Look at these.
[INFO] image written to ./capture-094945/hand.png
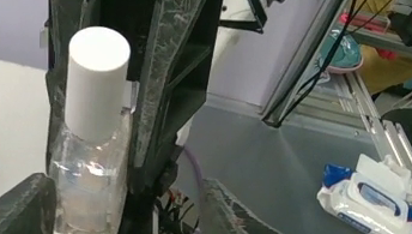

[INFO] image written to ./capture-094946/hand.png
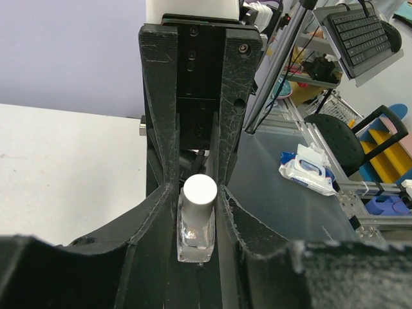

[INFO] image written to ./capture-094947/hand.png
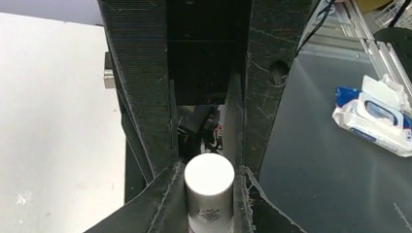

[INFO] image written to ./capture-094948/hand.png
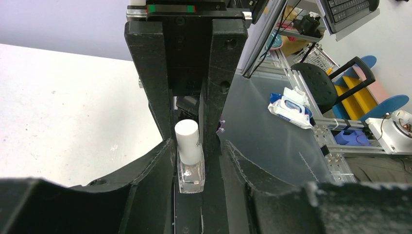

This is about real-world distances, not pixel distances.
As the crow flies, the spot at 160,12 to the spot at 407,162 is 108.2 cm.
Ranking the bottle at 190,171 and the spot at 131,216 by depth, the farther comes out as the bottle at 190,171.
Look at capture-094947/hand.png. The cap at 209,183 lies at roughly 12.7 cm from the camera.
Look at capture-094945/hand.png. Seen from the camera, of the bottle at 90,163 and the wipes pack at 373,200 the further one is the wipes pack.
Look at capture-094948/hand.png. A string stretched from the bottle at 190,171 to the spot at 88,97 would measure 58.5 cm.
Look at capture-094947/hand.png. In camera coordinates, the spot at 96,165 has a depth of 59.7 cm.
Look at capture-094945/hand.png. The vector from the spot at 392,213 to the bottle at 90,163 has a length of 74.0 cm.
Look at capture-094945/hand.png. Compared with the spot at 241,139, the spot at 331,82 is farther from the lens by 25.9 cm.
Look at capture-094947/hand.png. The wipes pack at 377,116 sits 76.3 cm from the camera.
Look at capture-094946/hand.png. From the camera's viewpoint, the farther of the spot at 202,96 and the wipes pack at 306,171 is the wipes pack at 306,171.
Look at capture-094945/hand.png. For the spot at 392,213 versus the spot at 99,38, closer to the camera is the spot at 99,38.
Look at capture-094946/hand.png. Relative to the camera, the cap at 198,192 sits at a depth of 12.6 cm.
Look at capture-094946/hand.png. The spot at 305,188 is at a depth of 79.3 cm.
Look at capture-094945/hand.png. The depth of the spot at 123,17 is 22.1 cm.
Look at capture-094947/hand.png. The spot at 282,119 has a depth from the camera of 75.2 cm.
